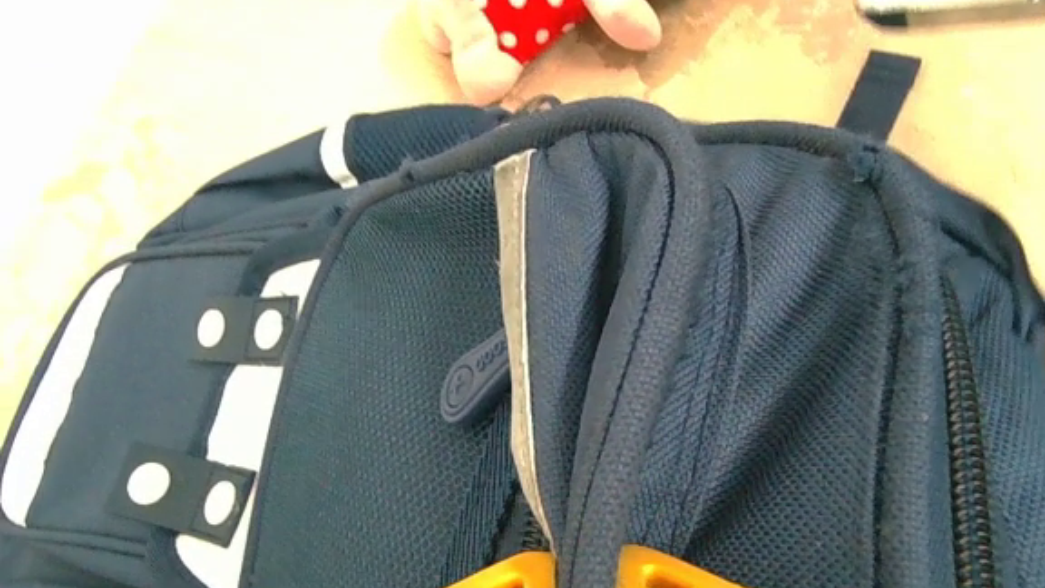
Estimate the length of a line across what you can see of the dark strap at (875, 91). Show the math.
Actual size ≈ 2.3 cm
Opposite edges: (857, 83), (902, 104)
Size in pixels = √((902 − 857)² + (104 − 83)²) = 50 px
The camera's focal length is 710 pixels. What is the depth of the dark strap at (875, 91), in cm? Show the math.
Depth = focal length × actual size / size in pixels = 710 × 2.3 / 50 = 32.7 cm
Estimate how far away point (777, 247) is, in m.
0.110
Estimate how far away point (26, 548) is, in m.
0.265
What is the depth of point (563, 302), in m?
0.101
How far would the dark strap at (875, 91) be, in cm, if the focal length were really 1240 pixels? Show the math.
Depth = focal length × actual size / size in pixels = 1240 × 2.3 / 50 = 57.0 cm
